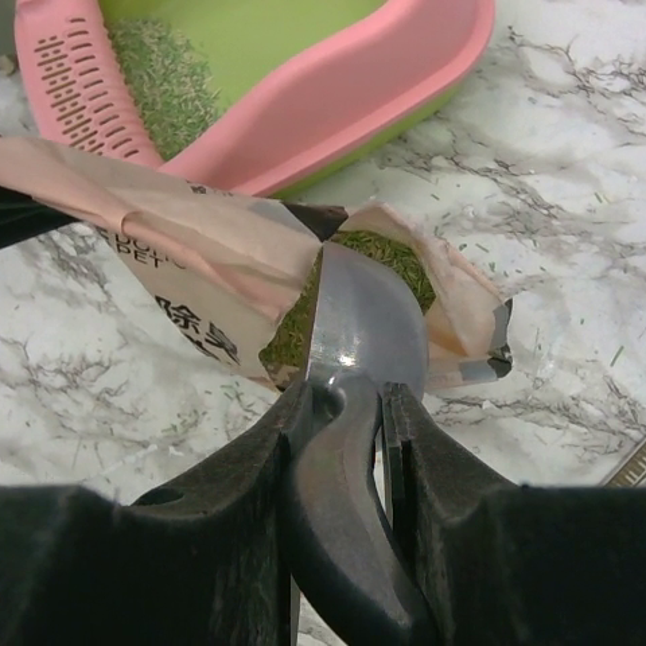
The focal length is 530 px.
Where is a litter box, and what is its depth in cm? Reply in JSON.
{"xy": [320, 80], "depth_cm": 33.6}
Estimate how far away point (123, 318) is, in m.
0.492
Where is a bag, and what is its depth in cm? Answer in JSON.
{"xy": [225, 261], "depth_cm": 21.4}
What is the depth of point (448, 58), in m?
0.369
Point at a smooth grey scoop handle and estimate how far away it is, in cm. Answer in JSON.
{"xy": [338, 545], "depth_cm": 7.7}
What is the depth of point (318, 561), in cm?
7.6
